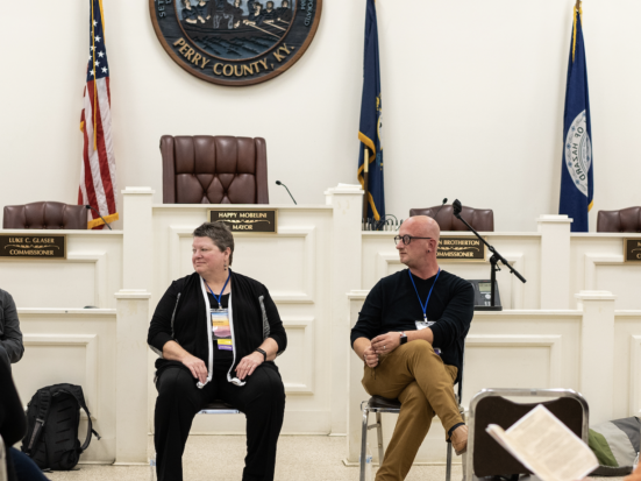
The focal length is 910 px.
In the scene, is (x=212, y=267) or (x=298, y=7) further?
(x=298, y=7)

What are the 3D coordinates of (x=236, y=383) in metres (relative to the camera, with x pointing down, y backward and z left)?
(0.62, -3.87, 0.36)

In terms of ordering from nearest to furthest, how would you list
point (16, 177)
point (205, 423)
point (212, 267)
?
point (212, 267), point (205, 423), point (16, 177)

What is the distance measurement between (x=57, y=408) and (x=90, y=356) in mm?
309

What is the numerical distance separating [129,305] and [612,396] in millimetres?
2392

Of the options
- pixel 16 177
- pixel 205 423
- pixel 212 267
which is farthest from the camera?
pixel 16 177

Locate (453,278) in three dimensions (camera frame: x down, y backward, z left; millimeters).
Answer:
(174, -4163, -589)

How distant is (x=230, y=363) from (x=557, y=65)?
516cm

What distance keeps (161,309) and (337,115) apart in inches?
163

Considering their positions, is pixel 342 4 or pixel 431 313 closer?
pixel 431 313

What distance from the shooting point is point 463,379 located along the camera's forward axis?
4512 millimetres

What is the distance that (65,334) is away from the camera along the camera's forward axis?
4.27 meters

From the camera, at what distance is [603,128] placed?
26.6 ft

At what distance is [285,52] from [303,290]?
10.2 feet

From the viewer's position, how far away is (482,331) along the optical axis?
449 cm

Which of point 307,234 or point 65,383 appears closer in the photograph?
point 65,383

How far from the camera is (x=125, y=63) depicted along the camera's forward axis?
24.9 ft

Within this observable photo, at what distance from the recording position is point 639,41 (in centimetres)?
812

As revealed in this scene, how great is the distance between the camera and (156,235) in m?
5.26

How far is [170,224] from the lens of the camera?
5276 millimetres

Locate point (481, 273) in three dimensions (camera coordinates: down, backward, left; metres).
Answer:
(0.20, -5.62, -0.96)

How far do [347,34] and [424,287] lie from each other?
4168 millimetres

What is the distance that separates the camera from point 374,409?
3944 millimetres
